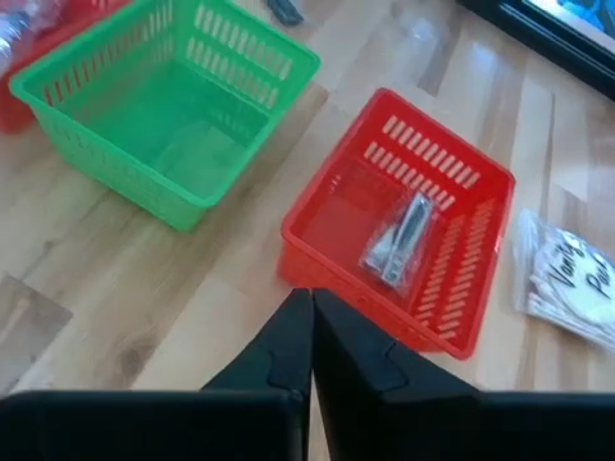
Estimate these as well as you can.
Straight-line distance, the surface at 418,88 to the surface at 460,255? Reply in plain English.

Taking depth into account, the surface at 418,88 and the surface at 460,255 are 215 millimeters apart.

Estimate the distance between the camera and the surface at 376,337. Reply in plain English.

Along the camera's viewing axis, the surface at 376,337 is 76 millimeters out.

Less than 400 millimeters between the lens and the surface at 37,219?

yes

